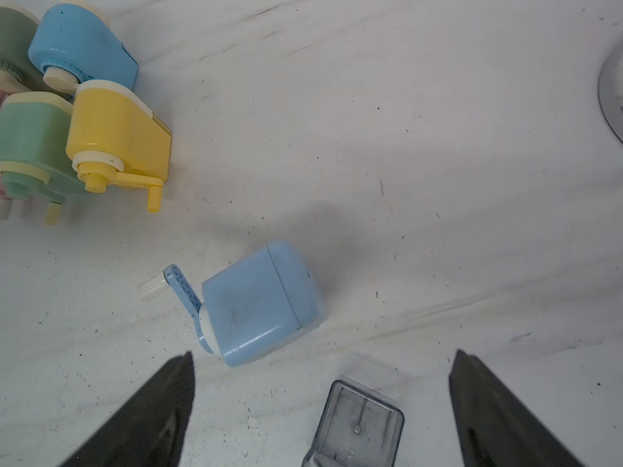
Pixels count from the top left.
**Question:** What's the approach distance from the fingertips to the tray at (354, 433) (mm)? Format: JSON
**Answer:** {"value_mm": 77}

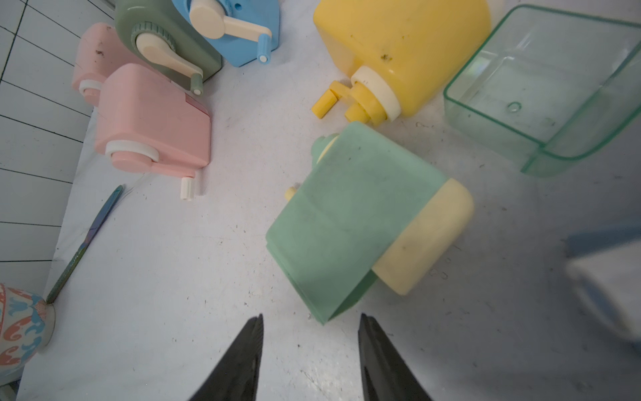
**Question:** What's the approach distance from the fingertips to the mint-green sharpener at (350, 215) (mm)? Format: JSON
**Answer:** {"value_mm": 21}

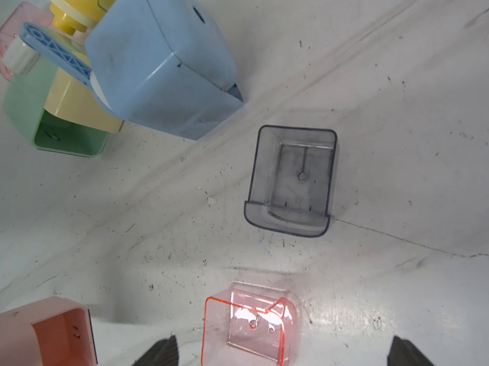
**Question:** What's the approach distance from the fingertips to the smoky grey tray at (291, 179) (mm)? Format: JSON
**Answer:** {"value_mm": 116}

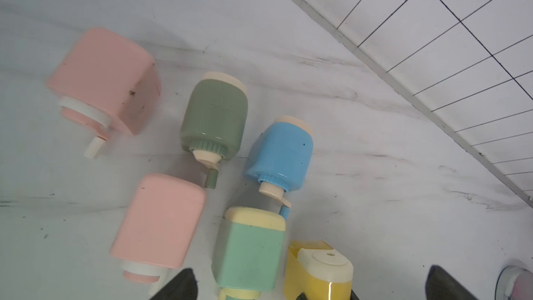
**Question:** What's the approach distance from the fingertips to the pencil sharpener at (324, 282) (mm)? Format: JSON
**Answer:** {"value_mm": 77}

